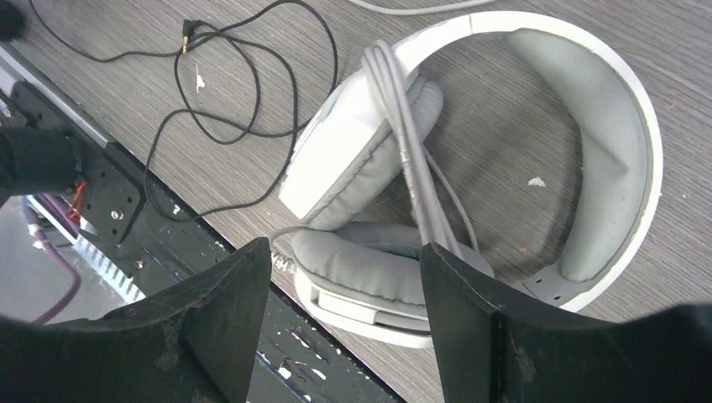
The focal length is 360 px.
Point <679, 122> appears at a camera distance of 21.0 cm.
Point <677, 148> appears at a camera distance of 21.2 cm.
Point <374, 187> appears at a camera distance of 18.4 cm.
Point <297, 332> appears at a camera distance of 31.2 cm.
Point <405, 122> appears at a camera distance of 16.6 cm.
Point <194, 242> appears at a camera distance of 33.5 cm.
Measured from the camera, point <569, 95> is 19.1 cm away.
